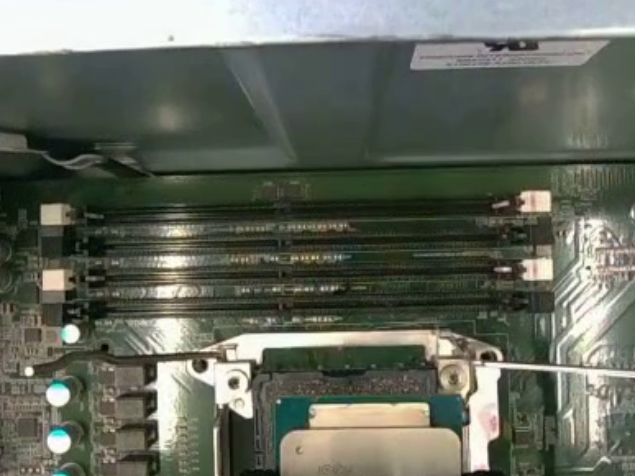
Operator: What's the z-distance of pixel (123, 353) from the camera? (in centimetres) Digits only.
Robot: 21.5
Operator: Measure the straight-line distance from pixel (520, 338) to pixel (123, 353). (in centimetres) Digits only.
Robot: 13.0
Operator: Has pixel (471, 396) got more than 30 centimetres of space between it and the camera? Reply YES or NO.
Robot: NO
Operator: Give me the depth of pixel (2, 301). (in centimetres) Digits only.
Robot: 21.7
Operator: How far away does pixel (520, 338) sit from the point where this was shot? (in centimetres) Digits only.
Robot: 21.0
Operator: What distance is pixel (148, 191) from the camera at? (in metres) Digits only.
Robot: 0.216
